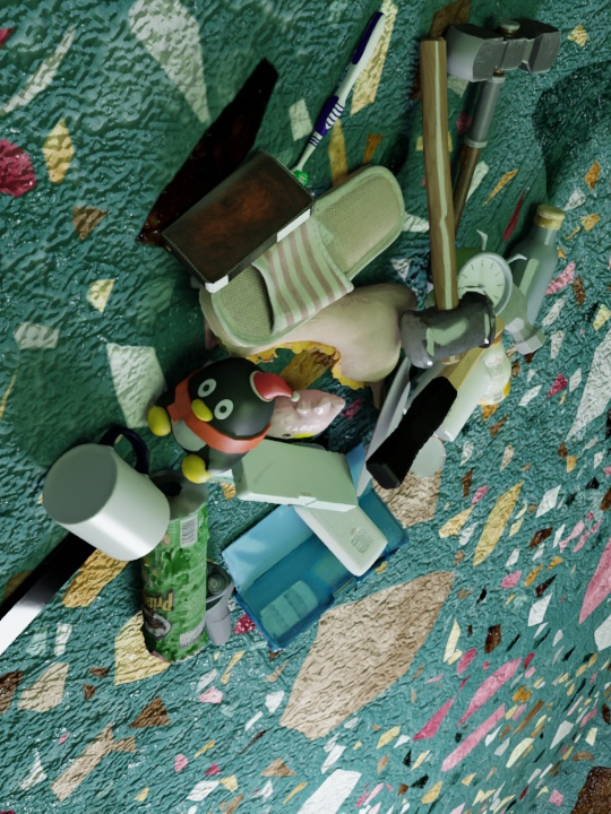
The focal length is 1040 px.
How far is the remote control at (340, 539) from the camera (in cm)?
125.0
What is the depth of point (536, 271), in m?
1.276
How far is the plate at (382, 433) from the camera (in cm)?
120.9
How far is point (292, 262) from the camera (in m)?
0.940
